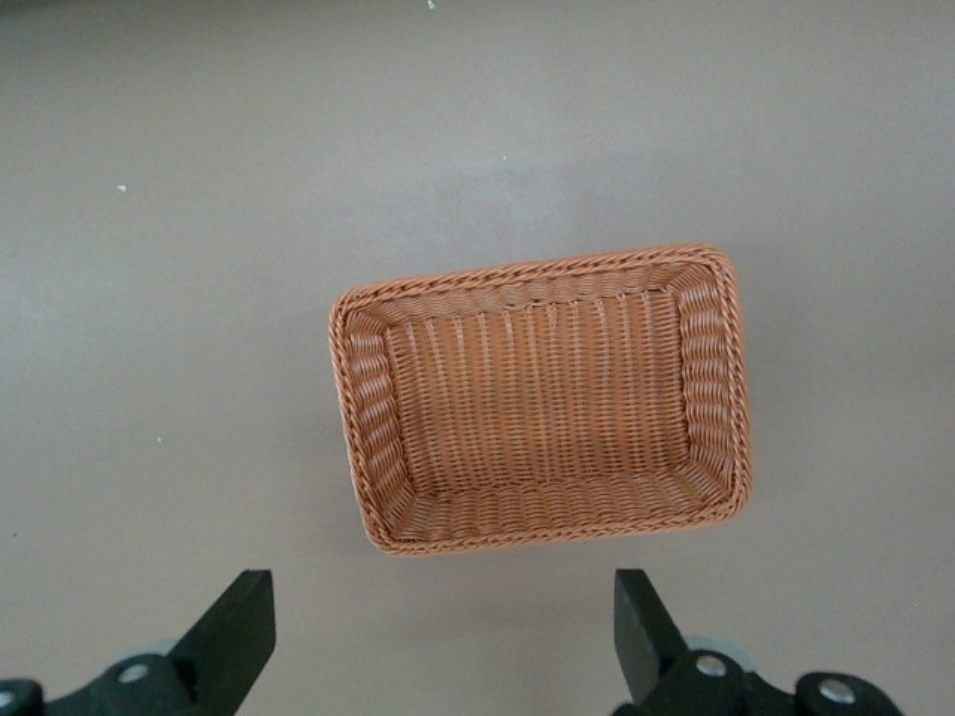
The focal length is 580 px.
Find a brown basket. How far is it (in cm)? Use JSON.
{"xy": [548, 402], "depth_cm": 55.7}
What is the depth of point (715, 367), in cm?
50.9
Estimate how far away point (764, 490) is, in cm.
56.7
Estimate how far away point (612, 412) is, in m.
0.558
